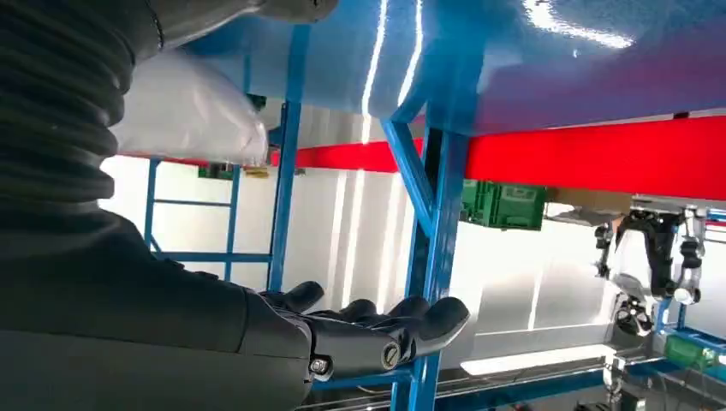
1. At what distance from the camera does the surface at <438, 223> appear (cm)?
Its depth is about 41.8 centimetres.
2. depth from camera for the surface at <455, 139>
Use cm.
40.7 centimetres.
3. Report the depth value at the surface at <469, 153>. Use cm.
That's 41.8 centimetres.
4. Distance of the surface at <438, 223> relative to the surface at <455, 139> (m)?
0.095 metres or so.
